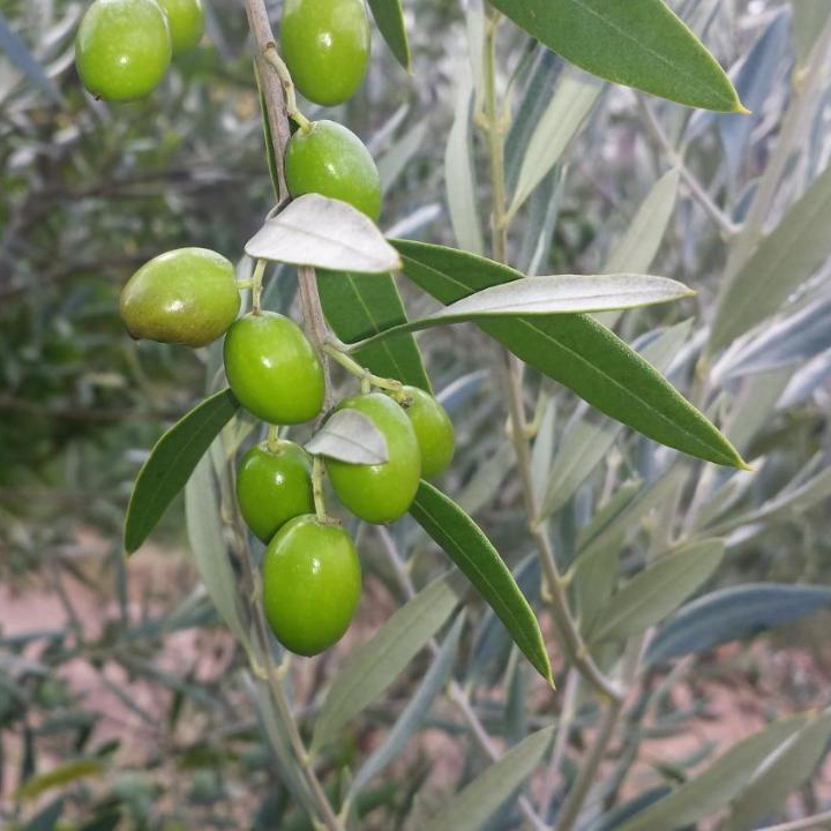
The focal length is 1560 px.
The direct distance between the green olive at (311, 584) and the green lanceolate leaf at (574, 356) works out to 0.057 m.
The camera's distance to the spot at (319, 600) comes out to 0.255 m.
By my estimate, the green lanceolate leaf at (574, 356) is 0.232 m from the camera.
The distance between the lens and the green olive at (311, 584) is 0.253 m.
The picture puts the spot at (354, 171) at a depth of 0.244 m.
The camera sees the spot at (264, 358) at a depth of 0.242 m.
